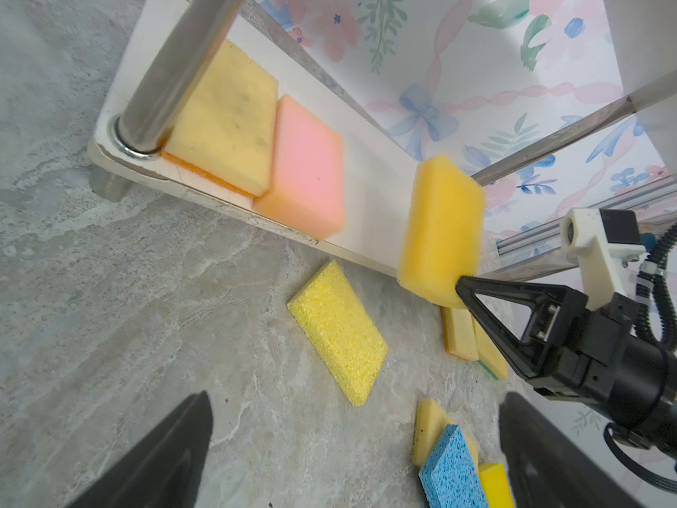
If the blue sponge near (448,472) were nudged slightly to the right in the image, would the gap between it and the pink sponge near (301,201) in the photo shrink?
no
When shrinking the frame from the left edge only, which survives the crop longest, the blue sponge near (448,472) or the pink sponge near (301,201)?
the blue sponge
If you swept your eyes down from the top edge of the picture, which of the blue sponge near (448,472) or the pale yellow sponge near (328,311) would you come to first?
the pale yellow sponge
